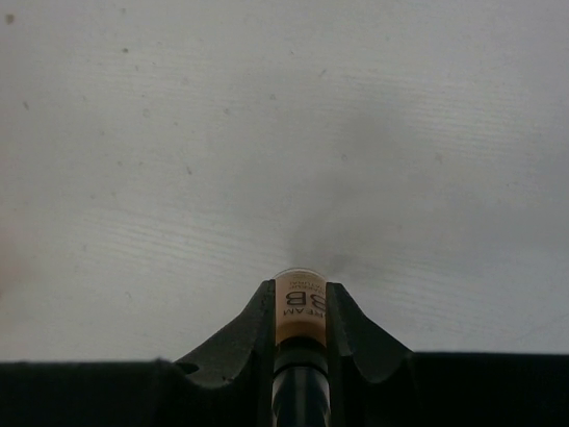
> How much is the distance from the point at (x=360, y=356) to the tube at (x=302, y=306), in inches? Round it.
approx 2 in
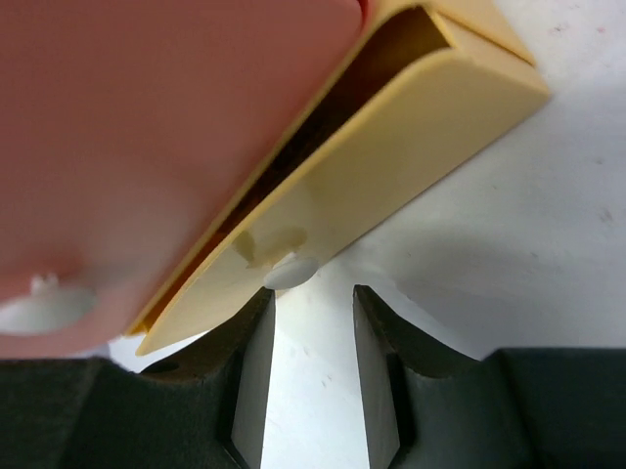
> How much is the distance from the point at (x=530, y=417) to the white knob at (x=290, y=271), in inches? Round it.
approx 4 in
